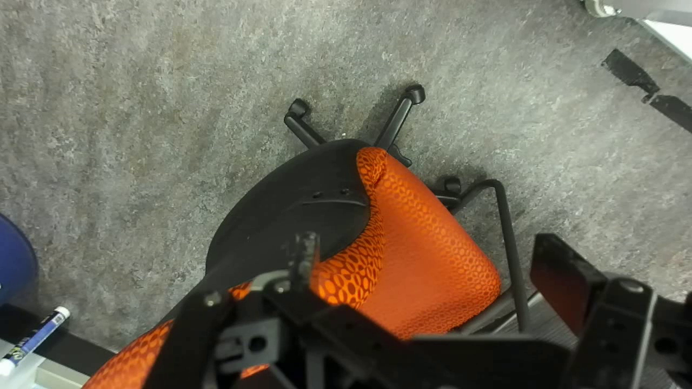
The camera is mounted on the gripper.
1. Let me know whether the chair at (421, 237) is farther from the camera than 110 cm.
No
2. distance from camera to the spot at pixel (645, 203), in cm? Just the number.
121.5
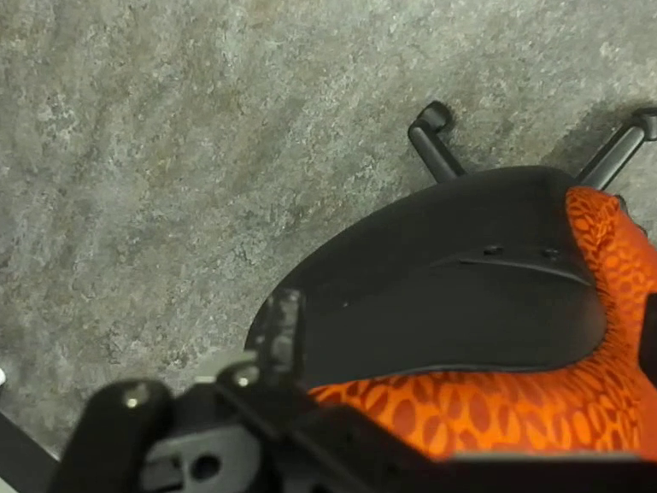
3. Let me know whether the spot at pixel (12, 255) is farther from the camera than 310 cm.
No
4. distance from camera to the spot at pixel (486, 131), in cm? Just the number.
104.8
